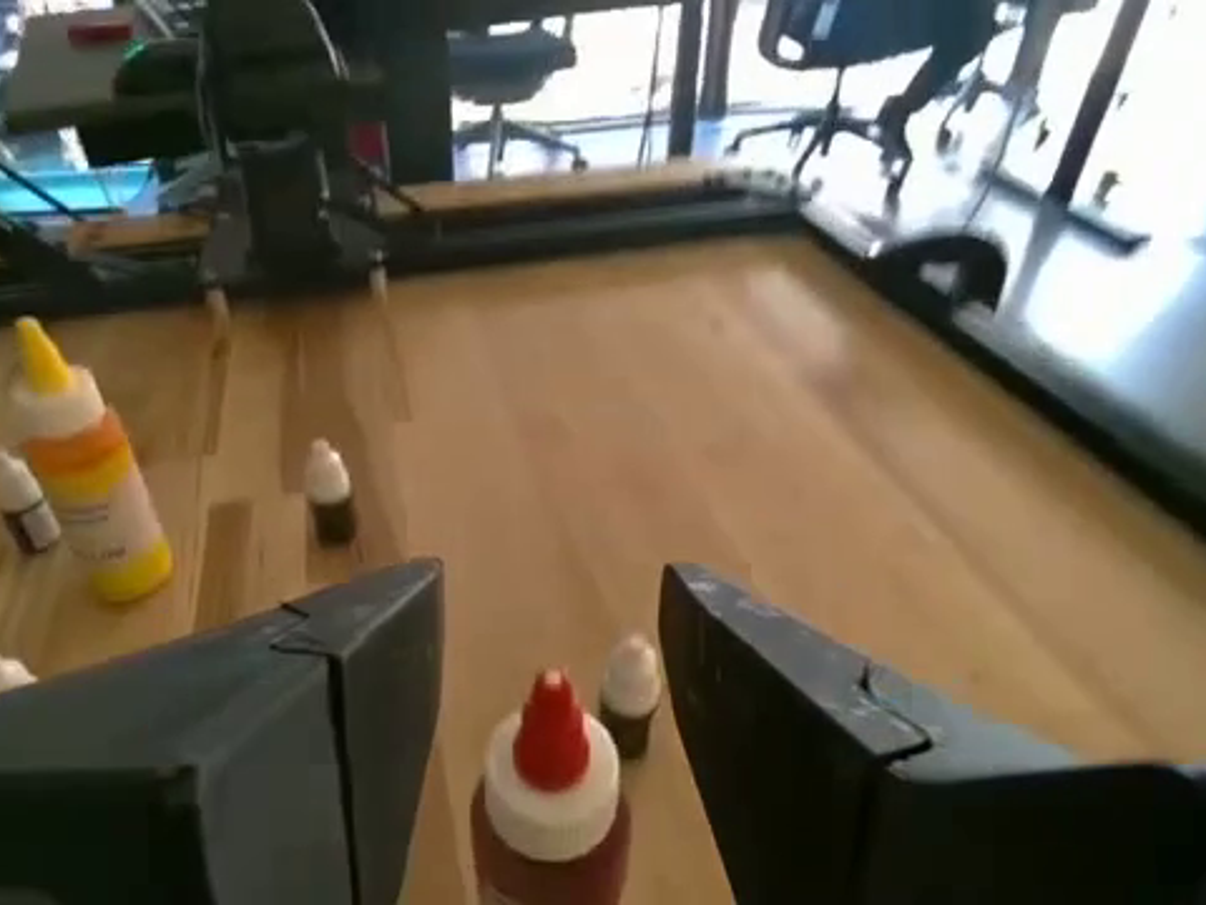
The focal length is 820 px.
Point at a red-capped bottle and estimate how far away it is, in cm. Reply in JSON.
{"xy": [548, 770], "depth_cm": 15.3}
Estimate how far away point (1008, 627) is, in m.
0.305
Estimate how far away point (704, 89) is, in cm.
313.1
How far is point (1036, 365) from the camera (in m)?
0.425
